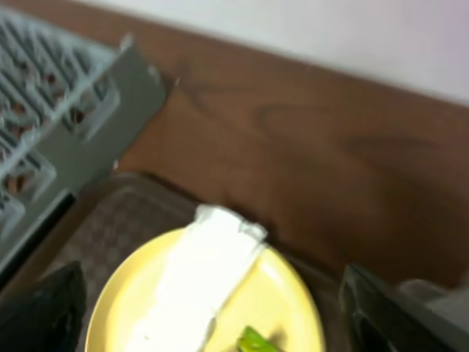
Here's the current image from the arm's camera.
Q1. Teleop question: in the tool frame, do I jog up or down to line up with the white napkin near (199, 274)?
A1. down

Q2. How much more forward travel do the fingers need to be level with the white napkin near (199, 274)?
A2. 13.7 centimetres

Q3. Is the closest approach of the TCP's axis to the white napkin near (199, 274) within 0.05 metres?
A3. no

